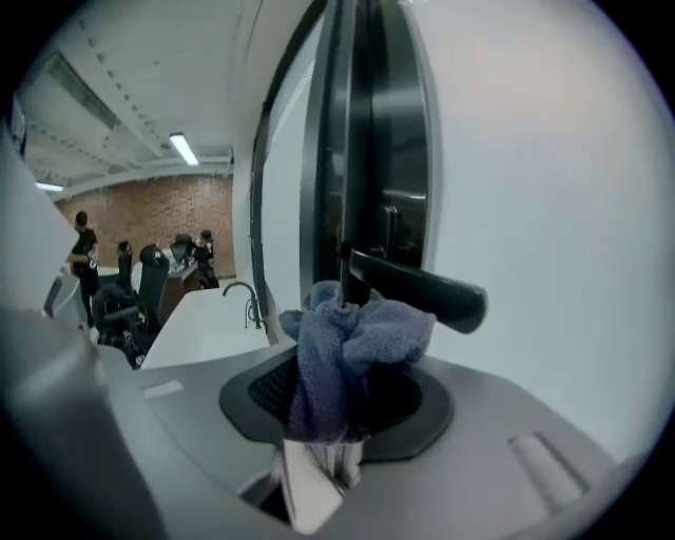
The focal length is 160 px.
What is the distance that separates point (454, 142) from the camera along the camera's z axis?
0.336ft

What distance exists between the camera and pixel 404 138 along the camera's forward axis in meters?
0.128

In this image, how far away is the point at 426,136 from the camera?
11.2cm

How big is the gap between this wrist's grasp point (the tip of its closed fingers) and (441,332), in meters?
0.113

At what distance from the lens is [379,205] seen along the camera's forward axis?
0.162 m

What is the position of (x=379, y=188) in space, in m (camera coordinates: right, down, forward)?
(0.045, -0.083, 0.160)

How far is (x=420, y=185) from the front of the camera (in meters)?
0.126

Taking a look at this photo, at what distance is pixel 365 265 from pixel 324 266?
0.094 m

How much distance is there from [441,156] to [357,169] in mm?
89

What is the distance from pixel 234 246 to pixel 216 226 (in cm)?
144.1

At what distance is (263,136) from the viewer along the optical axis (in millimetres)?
1363

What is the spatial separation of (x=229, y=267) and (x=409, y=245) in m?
4.094

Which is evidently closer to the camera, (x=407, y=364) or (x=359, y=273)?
(x=407, y=364)

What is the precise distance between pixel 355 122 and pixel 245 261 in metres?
2.689

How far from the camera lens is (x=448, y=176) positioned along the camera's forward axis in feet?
0.376

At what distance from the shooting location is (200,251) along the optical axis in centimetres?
209.1

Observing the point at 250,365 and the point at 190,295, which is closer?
the point at 250,365

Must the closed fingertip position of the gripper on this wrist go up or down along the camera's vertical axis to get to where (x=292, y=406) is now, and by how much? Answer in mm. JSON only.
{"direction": "down", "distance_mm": 30}

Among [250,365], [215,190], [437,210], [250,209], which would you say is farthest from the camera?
[215,190]

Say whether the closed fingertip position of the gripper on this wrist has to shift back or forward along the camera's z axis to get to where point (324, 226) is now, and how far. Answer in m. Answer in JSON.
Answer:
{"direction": "forward", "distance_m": 0.098}

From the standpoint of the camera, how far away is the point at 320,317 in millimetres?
92

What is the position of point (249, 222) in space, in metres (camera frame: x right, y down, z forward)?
(-1.410, -0.684, 2.321)

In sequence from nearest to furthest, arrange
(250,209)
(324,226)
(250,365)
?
1. (250,365)
2. (324,226)
3. (250,209)

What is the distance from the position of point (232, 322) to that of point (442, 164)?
1735 millimetres

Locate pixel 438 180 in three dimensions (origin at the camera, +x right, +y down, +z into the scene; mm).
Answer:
(91, -76, 120)

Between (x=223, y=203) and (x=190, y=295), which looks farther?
(x=223, y=203)

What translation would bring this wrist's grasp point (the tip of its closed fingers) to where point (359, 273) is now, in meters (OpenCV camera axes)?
(0.025, -0.045, 0.027)
